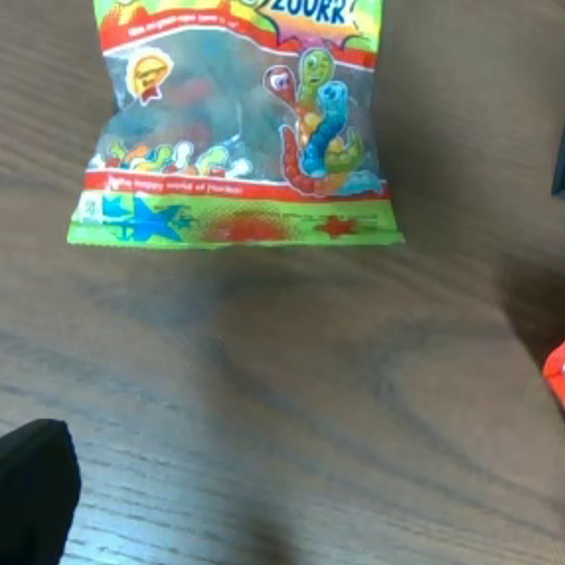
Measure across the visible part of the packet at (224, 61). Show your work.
Real size ≈ 12.4 cm
Endpoints: (105, 61), (374, 61)
Apparent size = 374 - 105 = 269 px
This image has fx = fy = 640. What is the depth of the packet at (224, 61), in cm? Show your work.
Distance = focal length * real size / apparent size = 640 * 12.4 / 269 = 29.5 cm
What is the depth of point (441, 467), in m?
0.287
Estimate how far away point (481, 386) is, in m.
0.300
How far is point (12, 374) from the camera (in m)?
0.264
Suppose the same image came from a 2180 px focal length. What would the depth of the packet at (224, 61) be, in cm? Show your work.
Distance = focal length * real size / apparent size = 2180 * 12.4 / 269 = 100.5 cm
